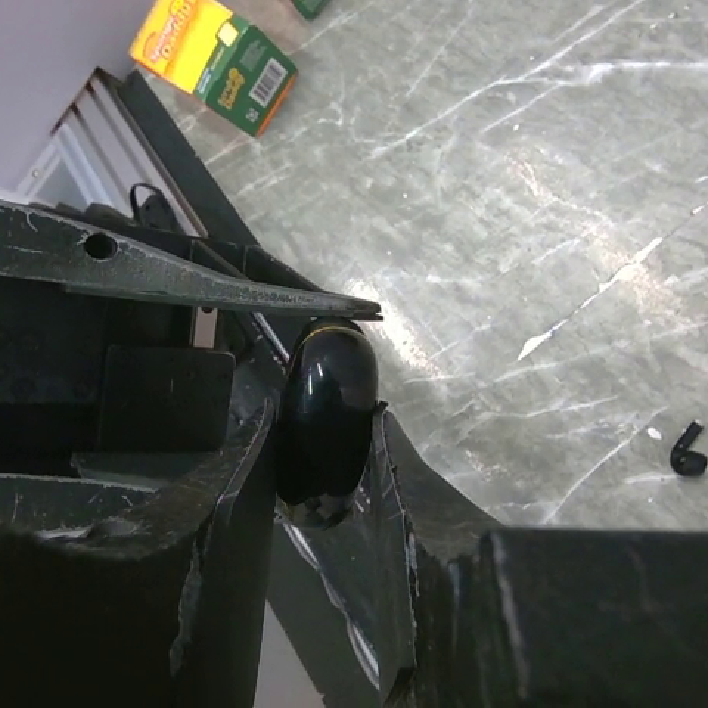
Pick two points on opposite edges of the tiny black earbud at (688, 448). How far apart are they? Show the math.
Real span ≈ 2.8 cm
Edges: (688, 425), (688, 475)
Apparent span = 475 - 425 = 50 px
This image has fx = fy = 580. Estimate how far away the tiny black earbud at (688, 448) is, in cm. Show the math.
Depth = focal length * real span / apparent span = 580 * 2.8 / 50 = 32.5 cm
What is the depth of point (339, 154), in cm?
46.9
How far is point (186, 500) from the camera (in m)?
0.086
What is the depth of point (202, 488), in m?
0.092
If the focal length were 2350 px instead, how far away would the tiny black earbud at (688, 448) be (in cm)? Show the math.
Depth = focal length * real span / apparent span = 2350 * 2.8 / 50 = 131.6 cm
